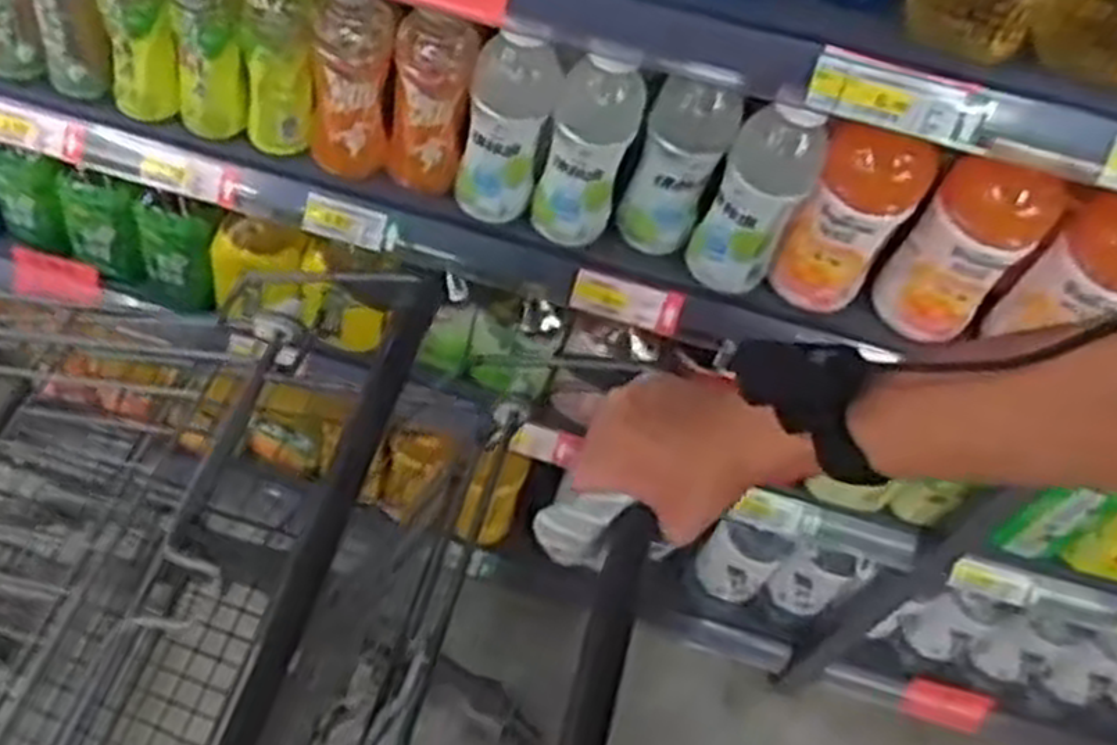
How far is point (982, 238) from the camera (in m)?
0.83
